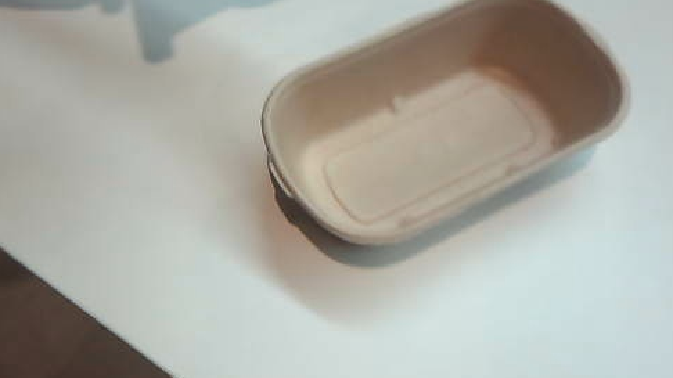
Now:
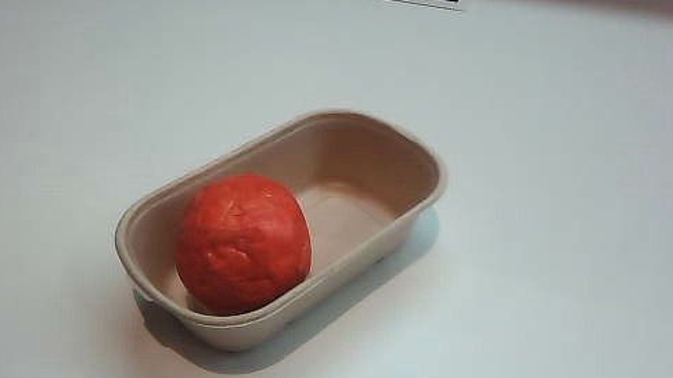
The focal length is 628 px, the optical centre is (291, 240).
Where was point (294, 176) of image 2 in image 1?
[450, 57]
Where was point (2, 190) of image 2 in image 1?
[144, 15]
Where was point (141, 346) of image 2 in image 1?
[272, 222]
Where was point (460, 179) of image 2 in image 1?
[635, 84]
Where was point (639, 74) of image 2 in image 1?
out of view
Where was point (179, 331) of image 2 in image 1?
[308, 213]
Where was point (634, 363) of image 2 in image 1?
out of view
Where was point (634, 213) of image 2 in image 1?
out of view
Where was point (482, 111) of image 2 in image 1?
out of view
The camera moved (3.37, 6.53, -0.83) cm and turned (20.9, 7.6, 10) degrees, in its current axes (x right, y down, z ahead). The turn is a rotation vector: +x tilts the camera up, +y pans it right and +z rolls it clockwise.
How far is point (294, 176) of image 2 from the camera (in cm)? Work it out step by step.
Same point in image 1: (450, 57)
Lens distortion: small
Corrected for the turn = (450, 57) rotated by (-20.9, -7.6, -10) degrees = (346, 276)
Disparity in y = 276 - 176 = 100 px
Pixels from centre = 276 - 240 = 36 px
Depth = (focal length * move down - pixels from centre * move ahead) / disparity = (628 * 6.53 - 36 * (-0.83)) / 100 = (4100.84 - (-29.88)) / 100 = 4130.72 / 100 = 41.3 cm
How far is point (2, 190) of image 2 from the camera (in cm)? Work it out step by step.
Same point in image 1: (144, 15)
Lens distortion: small
Corrected for the turn = (144, 15) rotated by (-20.9, -7.6, -10) degrees = (46, 283)
Disparity in y = 283 - 190 = 93 px
Pixels from centre = 283 - 240 = 43 px
Depth = (focal length * move down - pixels from centre * move ahead) / disparity = (628 * 6.53 - 43 * (-0.83)) / 93 = (4100.84 - (-35.69)) / 93 = 4136.53 / 93 = 44.5 cm
